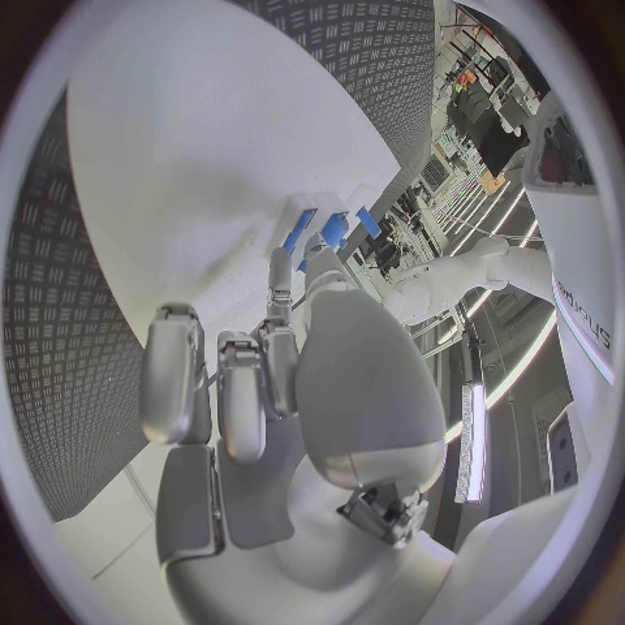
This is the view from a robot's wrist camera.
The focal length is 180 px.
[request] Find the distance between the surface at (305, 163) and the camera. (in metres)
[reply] 0.096
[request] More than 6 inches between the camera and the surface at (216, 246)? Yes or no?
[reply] No
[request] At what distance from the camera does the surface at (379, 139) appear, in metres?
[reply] 0.135
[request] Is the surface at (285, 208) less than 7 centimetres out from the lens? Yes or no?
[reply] No
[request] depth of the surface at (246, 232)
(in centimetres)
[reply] 10.6
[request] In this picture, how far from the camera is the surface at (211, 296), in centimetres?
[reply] 12.5
